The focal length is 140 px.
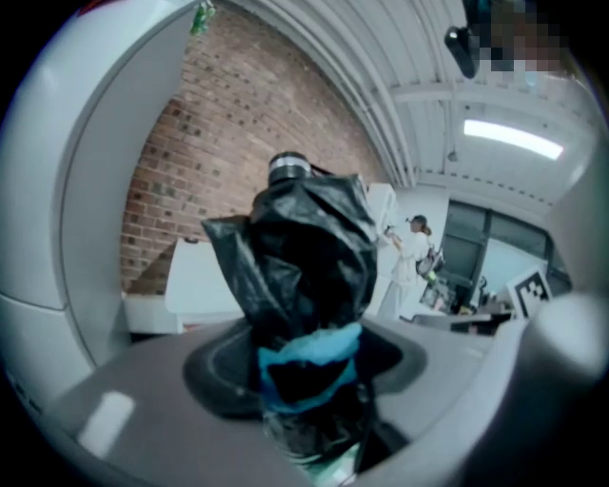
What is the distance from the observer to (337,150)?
1.238 m

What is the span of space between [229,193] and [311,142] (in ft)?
2.534

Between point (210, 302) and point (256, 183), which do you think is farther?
point (256, 183)

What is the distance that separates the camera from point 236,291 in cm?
7.7

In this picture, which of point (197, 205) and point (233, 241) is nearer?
point (233, 241)

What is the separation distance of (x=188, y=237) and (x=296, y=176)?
846 mm

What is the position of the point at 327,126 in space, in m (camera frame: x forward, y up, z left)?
(1.074, 1.053, -0.209)

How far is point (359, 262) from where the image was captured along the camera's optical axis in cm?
7.4

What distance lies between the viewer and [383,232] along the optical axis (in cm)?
175.8

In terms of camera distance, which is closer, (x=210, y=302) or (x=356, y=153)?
(x=210, y=302)

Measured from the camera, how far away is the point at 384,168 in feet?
6.874

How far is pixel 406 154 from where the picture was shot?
1.528 meters

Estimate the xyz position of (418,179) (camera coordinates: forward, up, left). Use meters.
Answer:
(2.180, 1.232, -2.162)

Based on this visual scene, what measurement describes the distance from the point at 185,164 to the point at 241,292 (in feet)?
2.850

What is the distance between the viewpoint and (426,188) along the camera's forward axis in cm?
209.3

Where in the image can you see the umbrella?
[303,266]

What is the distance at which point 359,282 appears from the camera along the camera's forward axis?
0.074 metres

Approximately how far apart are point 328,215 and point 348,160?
1646mm
